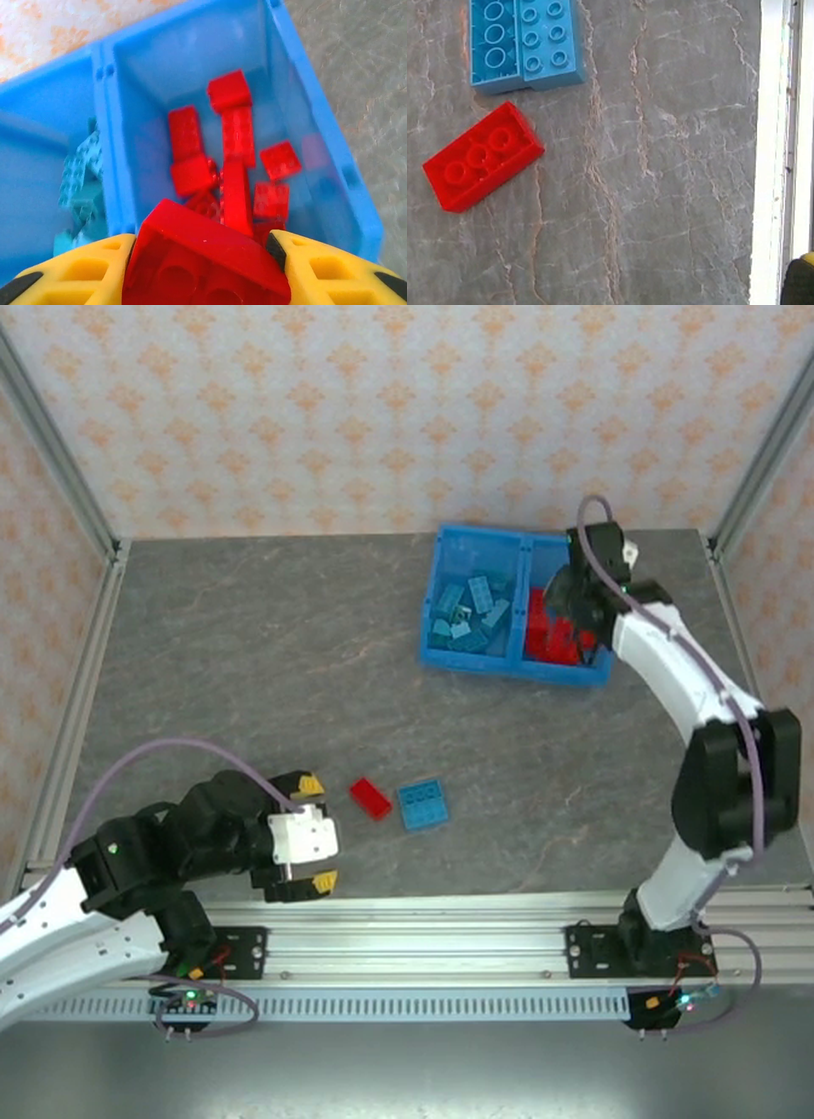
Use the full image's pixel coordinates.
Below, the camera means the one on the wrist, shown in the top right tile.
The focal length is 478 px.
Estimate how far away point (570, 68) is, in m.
0.268
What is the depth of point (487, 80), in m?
0.278
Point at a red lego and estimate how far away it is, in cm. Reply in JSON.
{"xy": [482, 156], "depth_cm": 27.4}
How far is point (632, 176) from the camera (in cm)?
25.6
